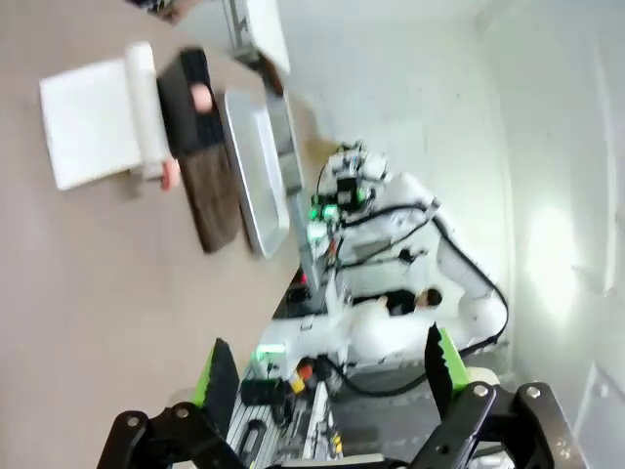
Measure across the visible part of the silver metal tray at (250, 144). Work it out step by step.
Real size: about 37.6 cm
Opposite edges: (239, 92), (274, 253)
Size in pixels = sqrt((274 - 239)^2 + (253 - 92)^2) = 165 px
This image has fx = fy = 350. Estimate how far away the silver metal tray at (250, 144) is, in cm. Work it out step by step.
Depth = focal length * real size / size in pixels = 350 * 37.6 / 165 = 79.8 cm
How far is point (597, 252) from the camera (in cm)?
205.5
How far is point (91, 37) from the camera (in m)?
0.283
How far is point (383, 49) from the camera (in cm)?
350.9
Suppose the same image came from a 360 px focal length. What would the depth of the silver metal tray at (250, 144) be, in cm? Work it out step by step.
Depth = focal length * real size / size in pixels = 360 * 37.6 / 165 = 82.0 cm
